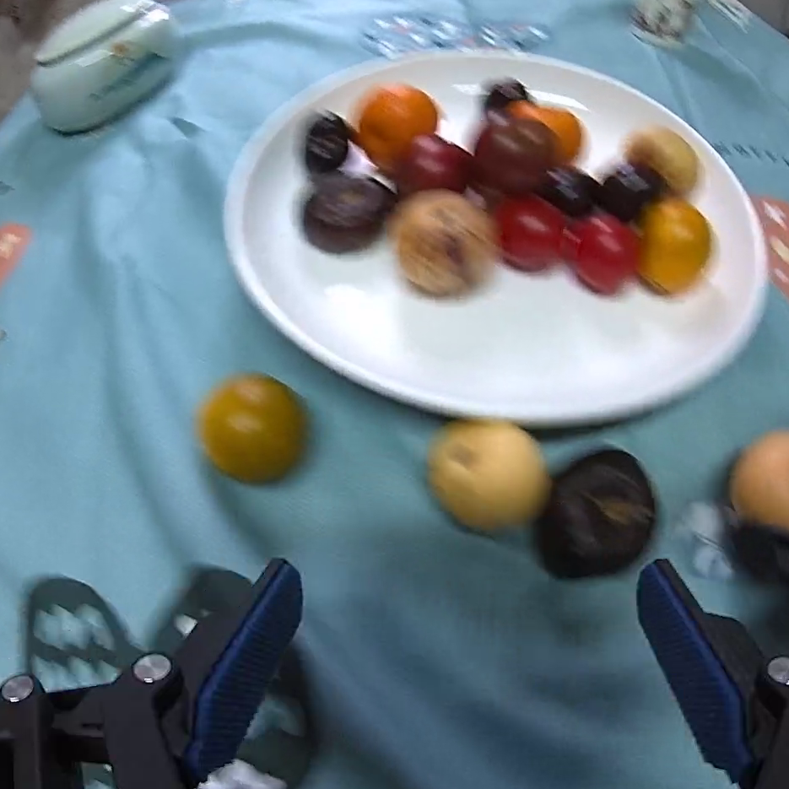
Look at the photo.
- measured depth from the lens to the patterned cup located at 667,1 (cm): 33
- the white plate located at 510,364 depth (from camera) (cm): 21
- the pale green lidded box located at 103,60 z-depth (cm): 24
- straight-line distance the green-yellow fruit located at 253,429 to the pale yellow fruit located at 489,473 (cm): 8
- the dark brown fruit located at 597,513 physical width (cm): 5
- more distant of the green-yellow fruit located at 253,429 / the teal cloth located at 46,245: teal cloth
